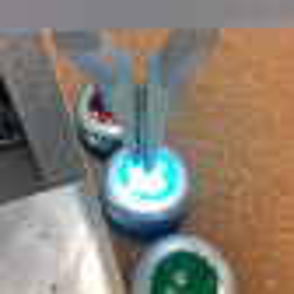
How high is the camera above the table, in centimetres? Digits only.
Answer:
27.9
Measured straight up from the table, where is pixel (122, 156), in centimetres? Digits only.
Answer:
4.1
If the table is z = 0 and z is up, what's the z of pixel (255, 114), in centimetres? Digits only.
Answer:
0.0
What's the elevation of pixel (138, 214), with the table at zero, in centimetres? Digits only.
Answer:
3.8
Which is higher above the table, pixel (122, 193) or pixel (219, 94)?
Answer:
pixel (122, 193)
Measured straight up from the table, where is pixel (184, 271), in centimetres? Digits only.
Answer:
4.2
